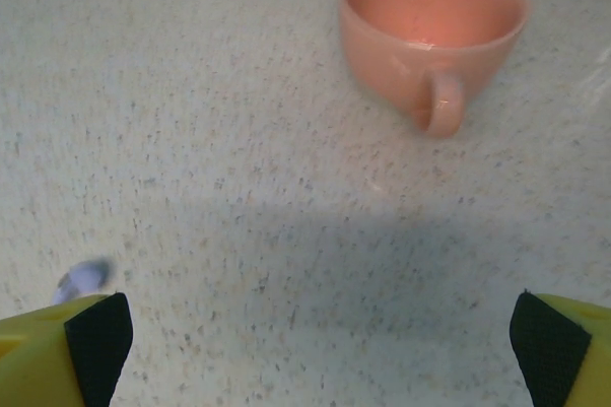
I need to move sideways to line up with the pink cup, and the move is 8.7cm to the right.
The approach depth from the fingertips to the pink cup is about 24.0cm.
